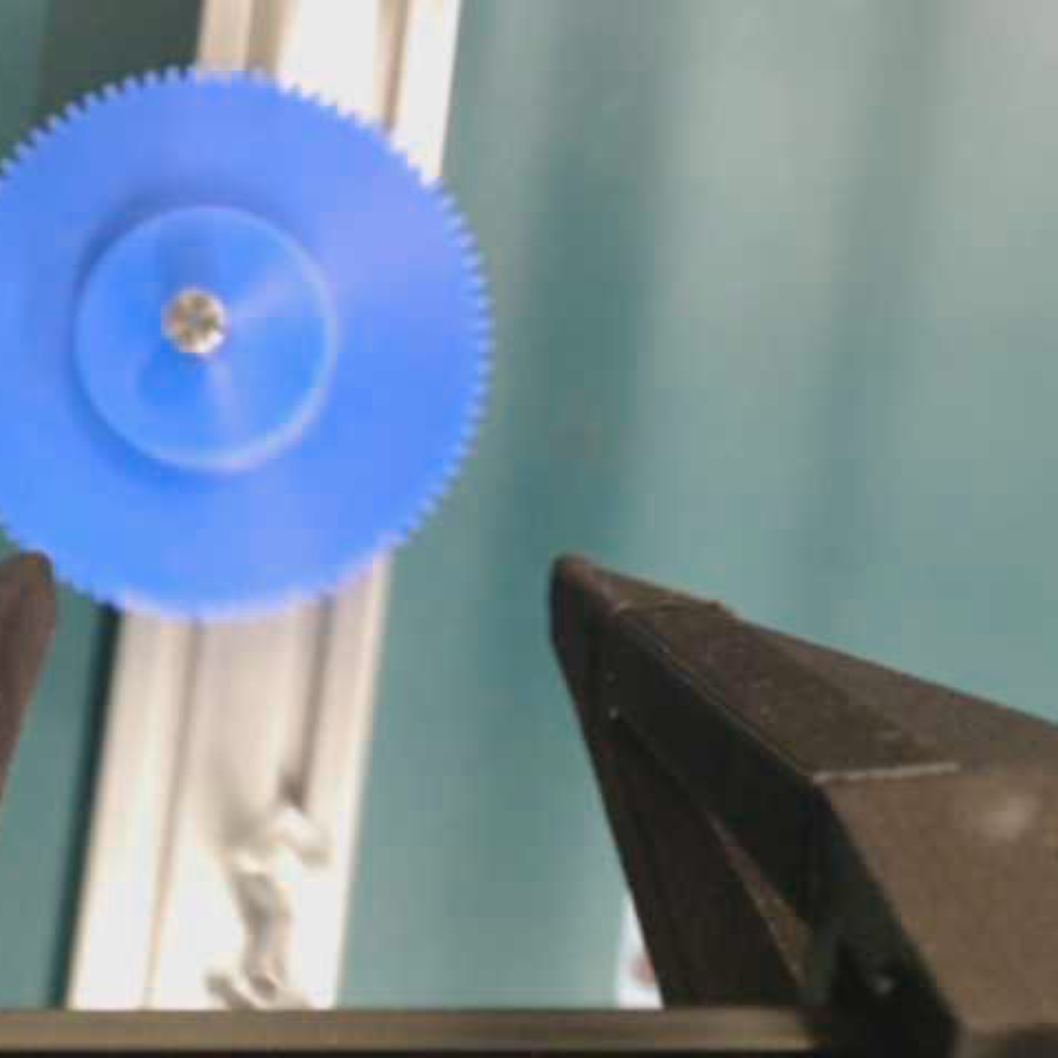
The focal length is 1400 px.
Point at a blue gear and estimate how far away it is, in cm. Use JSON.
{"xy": [228, 483], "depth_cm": 28.6}
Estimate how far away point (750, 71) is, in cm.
34.4
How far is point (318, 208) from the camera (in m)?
0.284
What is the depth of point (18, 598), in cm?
15.1
